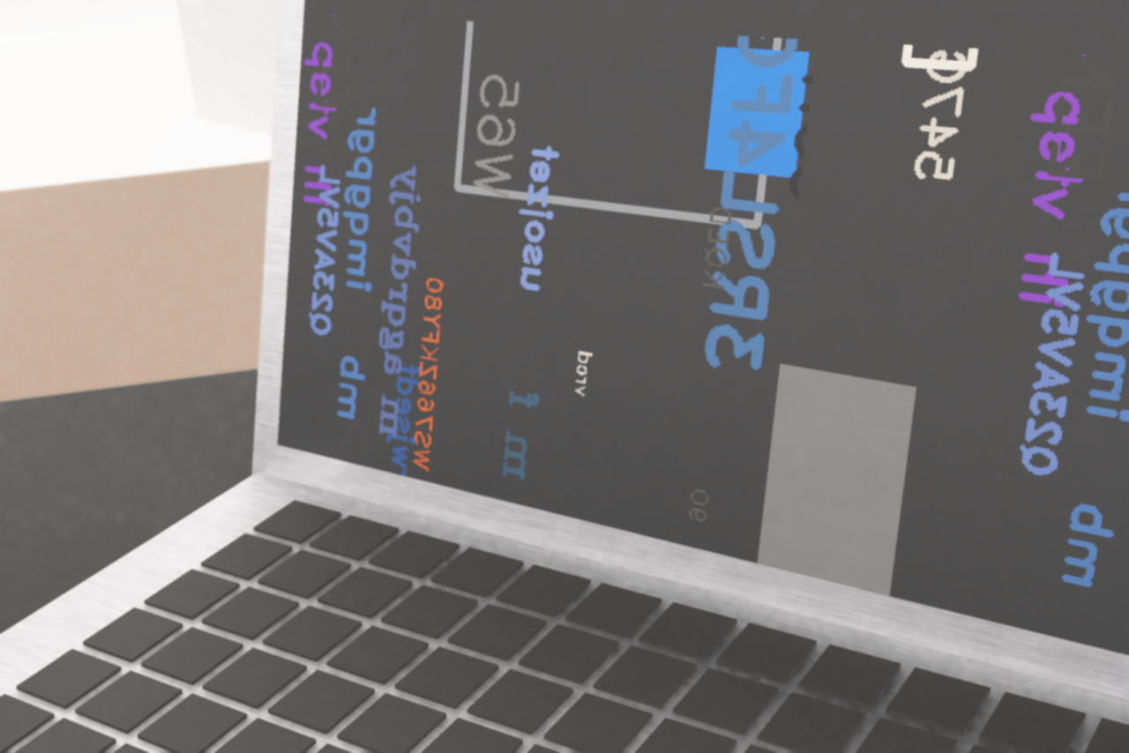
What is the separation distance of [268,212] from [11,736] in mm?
156

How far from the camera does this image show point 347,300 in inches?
15.93

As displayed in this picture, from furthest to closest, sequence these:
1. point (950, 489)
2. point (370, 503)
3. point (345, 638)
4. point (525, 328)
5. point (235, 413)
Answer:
point (235, 413) → point (370, 503) → point (525, 328) → point (345, 638) → point (950, 489)

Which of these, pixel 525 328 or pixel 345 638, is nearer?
pixel 345 638

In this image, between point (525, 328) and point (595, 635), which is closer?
point (595, 635)

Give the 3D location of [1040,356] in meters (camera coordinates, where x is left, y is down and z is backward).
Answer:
(-0.095, -0.004, -0.310)

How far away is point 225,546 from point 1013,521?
0.629 feet

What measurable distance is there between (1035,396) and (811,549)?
0.199 ft

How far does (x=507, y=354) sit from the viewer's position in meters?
0.379

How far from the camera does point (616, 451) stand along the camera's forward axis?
0.365 metres

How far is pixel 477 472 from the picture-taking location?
387 millimetres

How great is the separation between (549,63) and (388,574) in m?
0.128

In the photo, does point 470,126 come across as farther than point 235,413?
No

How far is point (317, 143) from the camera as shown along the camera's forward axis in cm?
40.5

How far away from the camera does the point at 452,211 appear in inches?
15.11

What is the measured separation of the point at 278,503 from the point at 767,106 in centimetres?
16.8

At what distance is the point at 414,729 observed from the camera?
315mm

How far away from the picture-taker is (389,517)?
39.9 cm

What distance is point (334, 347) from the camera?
408 mm

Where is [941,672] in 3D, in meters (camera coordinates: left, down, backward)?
(-0.078, 0.061, -0.320)

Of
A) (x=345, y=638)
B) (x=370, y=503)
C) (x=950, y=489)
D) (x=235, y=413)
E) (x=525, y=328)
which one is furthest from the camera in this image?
(x=235, y=413)

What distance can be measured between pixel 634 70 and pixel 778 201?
0.154ft

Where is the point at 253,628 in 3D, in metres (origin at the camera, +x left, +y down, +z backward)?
(0.071, 0.058, -0.354)
